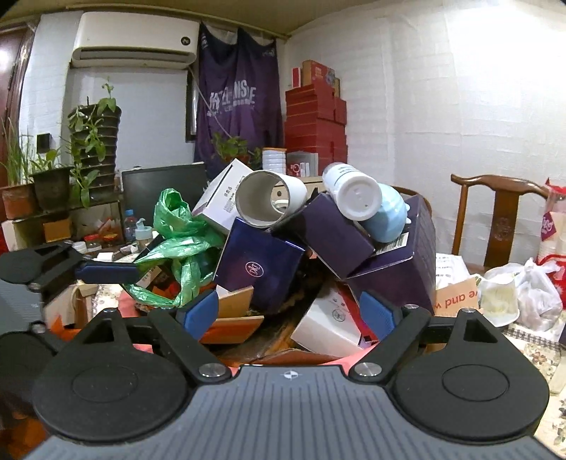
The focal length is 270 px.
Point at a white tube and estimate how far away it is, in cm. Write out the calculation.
Pixel: (269, 198)
Edge pixels: (236, 192), (300, 208)
Size in the image = √((300 − 236)² + (208 − 192)²) = 66 px
Real size ≈ 4.8 cm
Depth = focal length × real size ÷ size in the image = 270 × 4.8 ÷ 66 = 19.6 cm
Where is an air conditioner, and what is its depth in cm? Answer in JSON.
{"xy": [134, 39], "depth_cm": 106.4}
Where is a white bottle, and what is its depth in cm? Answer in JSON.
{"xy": [354, 195], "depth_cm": 18.5}
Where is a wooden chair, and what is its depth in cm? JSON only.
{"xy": [502, 212], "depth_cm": 78.5}
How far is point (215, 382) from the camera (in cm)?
5.2
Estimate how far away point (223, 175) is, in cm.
25.9
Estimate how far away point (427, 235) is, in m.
0.255
